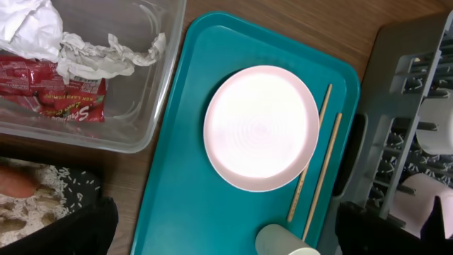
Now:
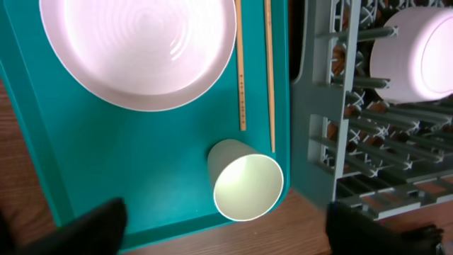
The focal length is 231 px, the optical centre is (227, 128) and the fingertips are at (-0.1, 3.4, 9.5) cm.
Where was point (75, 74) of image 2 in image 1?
[208, 151]
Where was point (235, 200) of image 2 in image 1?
out of view
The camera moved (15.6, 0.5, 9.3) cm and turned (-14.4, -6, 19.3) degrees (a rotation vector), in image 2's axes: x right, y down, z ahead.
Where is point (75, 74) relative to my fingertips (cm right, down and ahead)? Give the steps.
Same point in image 1: (208, 151)
Lens distortion: small
Without the rotation = (208, 151) rotated by (14.4, 6, -19.3) degrees = (231, 95)
Parallax in x = 231 - 75 = 156 px
Pixels from centre = 231 - 227 = 4 px
Depth = (focal length * move right - pixels from centre * move ahead) / parallax = (231 * 15.6 - 4 * 9.3) / 156 = (3603.6 - 37.2) / 156 = 3566.4 / 156 = 22.9 cm
Right of the camera: about -15.3 cm
Down from the camera: about -5.4 cm
Offset = (right, down, depth) - fingertips = (-15.3, -5.4, 22.9) - (-0.1, 3.4, 9.5) = (-15.2, -8.8, 13.4) cm
Would closing now pinch that exact spot? no
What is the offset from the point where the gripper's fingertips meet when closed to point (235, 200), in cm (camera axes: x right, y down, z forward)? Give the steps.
Same point in image 1: out of view, so can't triangulate
Estimated depth: about 26.5 cm
Right of the camera = (x - centre x) * depth / focal length = (235 - 227) * 26.5 / 231 = 0.9 cm
Down from the camera = (y - centre y) * depth / focal length = (200 - 128) * 26.5 / 231 = 8.3 cm
Offset = (right, down, depth) - fingertips = (0.9, 8.3, 26.5) - (-0.1, 3.4, 9.5) = (1.0, 4.9, 17.0) cm
Would closing now pinch that exact spot? no
